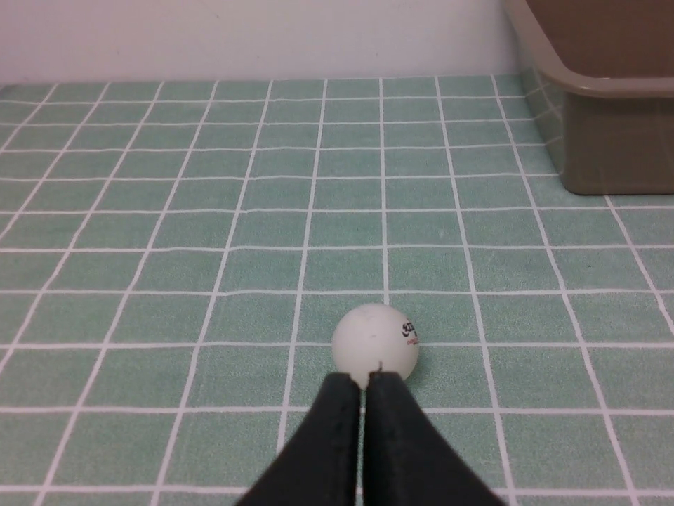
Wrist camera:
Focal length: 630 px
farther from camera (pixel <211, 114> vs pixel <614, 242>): pixel <211, 114>
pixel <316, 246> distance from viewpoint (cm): 36.5
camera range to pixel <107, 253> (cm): 36.6
